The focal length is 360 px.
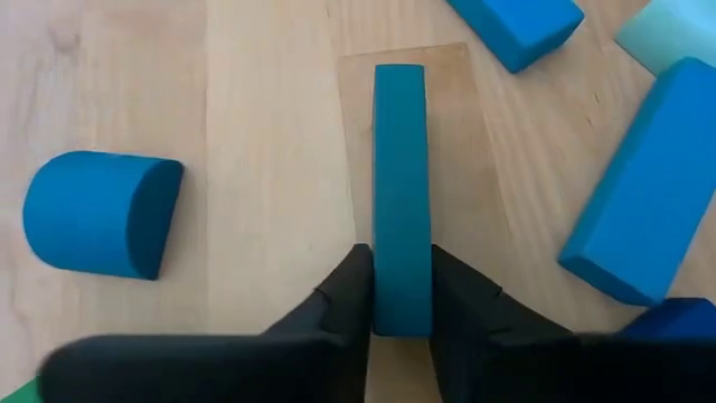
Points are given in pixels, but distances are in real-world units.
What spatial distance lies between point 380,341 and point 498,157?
2.73 inches

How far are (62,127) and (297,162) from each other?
0.084 metres

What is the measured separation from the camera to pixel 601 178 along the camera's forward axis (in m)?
0.113

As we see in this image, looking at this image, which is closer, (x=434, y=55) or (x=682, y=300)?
(x=682, y=300)

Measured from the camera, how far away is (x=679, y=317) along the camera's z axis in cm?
9.5

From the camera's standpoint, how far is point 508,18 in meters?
0.116

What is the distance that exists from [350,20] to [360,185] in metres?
0.063

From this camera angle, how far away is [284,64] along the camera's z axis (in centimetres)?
12.9

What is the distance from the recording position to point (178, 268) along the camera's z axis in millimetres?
112

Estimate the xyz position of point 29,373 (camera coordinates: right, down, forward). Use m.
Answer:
(-0.097, 0.049, 0.105)

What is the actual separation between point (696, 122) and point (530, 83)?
4.8 centimetres

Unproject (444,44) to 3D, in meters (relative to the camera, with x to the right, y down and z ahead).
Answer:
(0.030, -0.058, 0.130)

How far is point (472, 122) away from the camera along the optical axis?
4.81 inches

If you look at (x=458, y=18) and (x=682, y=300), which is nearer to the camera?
(x=682, y=300)

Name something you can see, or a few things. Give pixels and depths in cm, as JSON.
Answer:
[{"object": "blue half-cylinder", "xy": [102, 213], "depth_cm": 9.6}, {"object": "long blue bar", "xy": [646, 204], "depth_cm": 10.1}, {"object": "teal bar", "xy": [402, 195], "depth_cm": 9.4}]

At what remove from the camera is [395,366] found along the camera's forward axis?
0.342ft

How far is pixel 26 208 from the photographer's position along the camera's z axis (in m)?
0.096

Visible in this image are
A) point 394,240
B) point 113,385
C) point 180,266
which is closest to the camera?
point 113,385
